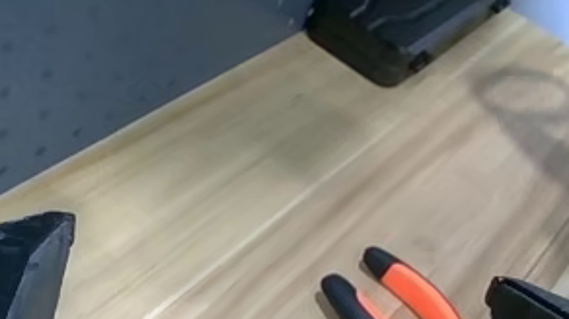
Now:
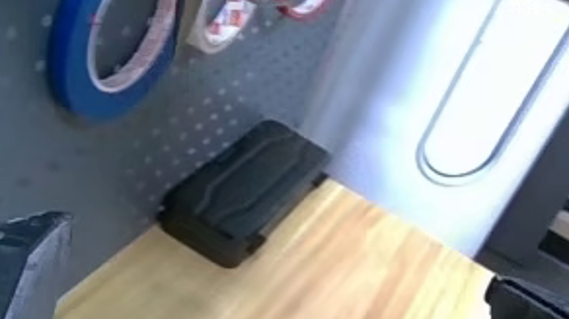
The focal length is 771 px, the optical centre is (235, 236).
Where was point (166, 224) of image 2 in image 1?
[314, 32]
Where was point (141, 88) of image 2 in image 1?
out of view
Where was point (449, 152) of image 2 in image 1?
out of view
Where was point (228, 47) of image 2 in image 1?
out of view
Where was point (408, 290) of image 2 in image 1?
out of view
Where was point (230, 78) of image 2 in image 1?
out of view
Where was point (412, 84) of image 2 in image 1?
out of view
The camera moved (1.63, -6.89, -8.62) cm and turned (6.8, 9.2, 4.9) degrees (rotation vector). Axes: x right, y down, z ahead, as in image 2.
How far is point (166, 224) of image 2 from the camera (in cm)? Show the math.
Match in image 1: (314, 32)
Lens distortion: small
With the camera's turn undone = (314, 32) rotated by (-6.8, -9.2, -4.9) degrees = (176, 127)
Shift in y = 127 − 224 = -97 px
Pixels from centre = 127 − 236 = -109 px
Depth = (focal length × move down − pixels from centre × move ahead) / shift = (771 × (-6.89) − (-109) × (-8.62)) / (-97) = (-5312.19 − 939.58) / (-97) = -6251.77 / (-97) = 64.5 cm
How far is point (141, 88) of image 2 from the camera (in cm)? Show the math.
Match in image 1: out of view, so can't triangulate
Depth ≈ 44.5 cm
